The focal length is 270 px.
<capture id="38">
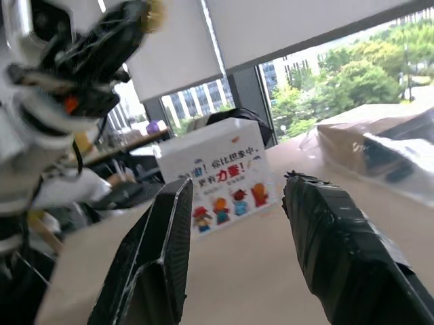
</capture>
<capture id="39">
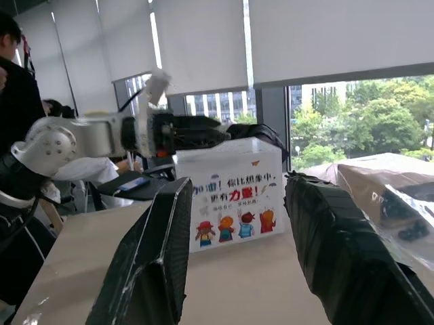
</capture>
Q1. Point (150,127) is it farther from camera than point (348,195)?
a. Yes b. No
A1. a. Yes

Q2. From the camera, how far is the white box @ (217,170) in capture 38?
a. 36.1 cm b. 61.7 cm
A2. a. 36.1 cm

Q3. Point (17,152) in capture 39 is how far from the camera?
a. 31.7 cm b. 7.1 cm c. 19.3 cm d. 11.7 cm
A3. a. 31.7 cm

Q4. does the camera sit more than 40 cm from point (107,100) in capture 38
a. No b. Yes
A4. a. No

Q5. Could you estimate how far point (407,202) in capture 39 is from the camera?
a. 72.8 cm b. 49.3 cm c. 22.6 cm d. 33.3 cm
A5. d. 33.3 cm

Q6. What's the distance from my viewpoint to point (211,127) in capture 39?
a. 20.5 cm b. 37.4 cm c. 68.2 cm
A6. b. 37.4 cm

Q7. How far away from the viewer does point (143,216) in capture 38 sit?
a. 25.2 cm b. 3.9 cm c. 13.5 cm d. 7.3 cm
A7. d. 7.3 cm

